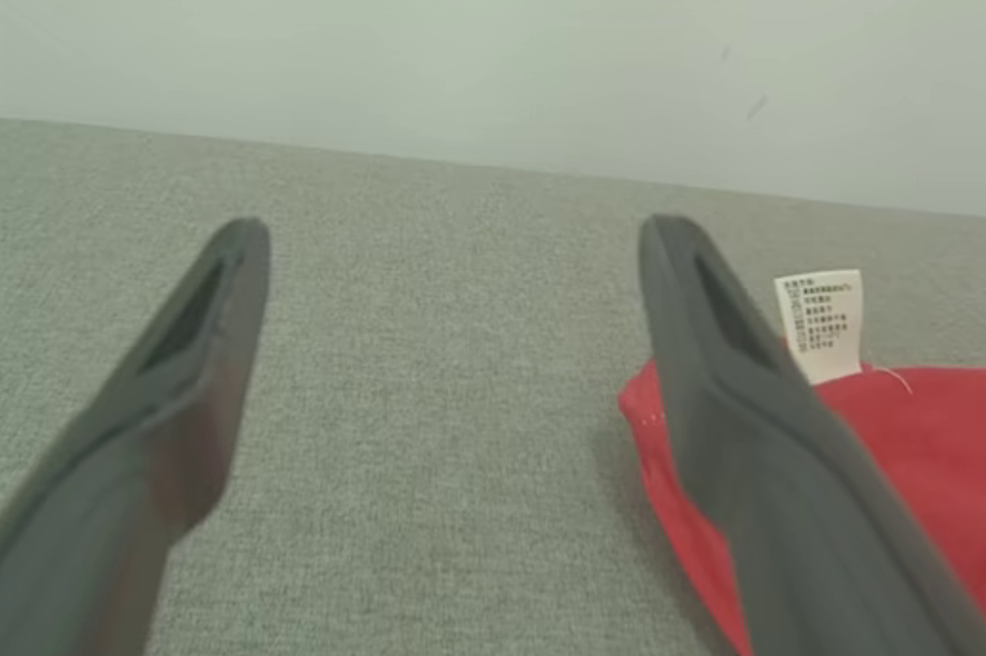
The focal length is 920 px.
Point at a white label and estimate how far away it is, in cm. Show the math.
Position in the image: (819, 292)
Edge pixels: (816, 273), (836, 378)
Span in the image = √((836 - 816)² + (378 - 273)²) = 107 px
Physical span ≈ 3.2 cm
Depth = focal length · physical span / span in the image = 920 · 3.2 / 107 = 27.5 cm
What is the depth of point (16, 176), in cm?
40.4
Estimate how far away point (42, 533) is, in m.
0.067
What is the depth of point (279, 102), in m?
0.625
